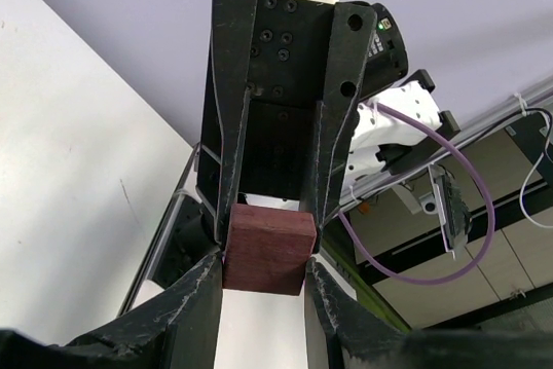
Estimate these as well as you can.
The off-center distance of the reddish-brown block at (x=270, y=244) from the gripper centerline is 3 mm right.
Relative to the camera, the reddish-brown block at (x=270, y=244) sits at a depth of 142 mm.
